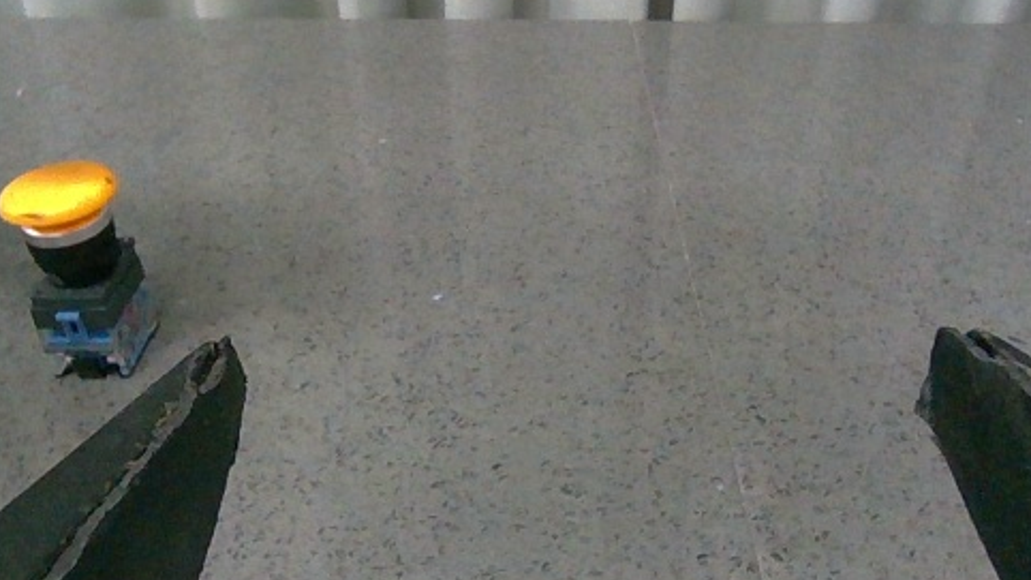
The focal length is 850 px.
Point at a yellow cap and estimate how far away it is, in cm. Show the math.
Location: (54, 197)
Endpoints: (1, 196), (114, 196)
Size in pixels = 114 - 1 = 113 px
Real size: about 3.8 cm
Distance from the camera = focal length * real size / size in pixels = 850 * 3.8 / 113 = 28.6 cm
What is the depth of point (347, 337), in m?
0.347
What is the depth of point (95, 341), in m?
0.314
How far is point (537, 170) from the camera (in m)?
0.464
